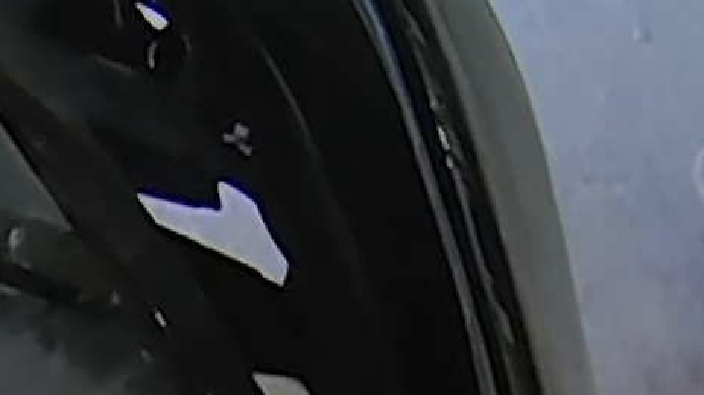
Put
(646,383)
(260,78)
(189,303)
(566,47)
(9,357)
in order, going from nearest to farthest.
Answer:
(9,357) < (189,303) < (260,78) < (646,383) < (566,47)

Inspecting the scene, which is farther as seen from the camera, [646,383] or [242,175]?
[646,383]

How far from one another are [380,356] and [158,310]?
3.52 inches

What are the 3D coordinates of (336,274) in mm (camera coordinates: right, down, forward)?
(-5, 23, 368)

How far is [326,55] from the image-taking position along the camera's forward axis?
39.2 cm

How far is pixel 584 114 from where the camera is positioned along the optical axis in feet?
3.494

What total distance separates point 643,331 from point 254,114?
0.651 m

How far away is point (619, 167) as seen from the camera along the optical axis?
103.4cm

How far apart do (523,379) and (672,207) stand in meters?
0.715

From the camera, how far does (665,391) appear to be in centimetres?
91.8

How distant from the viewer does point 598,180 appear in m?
1.033

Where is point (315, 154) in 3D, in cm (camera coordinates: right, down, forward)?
(-1.1, -1.4, 38.4)

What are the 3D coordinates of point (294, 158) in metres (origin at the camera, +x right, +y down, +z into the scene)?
(-0.018, -0.012, 0.376)

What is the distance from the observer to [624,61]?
1.089m

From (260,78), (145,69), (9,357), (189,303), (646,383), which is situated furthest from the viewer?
(646,383)

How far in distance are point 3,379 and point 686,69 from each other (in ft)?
3.008

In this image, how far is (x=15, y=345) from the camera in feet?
0.845

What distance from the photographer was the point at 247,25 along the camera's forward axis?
0.386 metres

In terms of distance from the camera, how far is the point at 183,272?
30.7 cm

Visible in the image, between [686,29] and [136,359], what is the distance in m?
0.914

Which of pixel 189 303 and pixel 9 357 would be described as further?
pixel 189 303

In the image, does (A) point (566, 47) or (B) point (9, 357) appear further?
(A) point (566, 47)

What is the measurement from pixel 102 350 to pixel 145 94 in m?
0.090
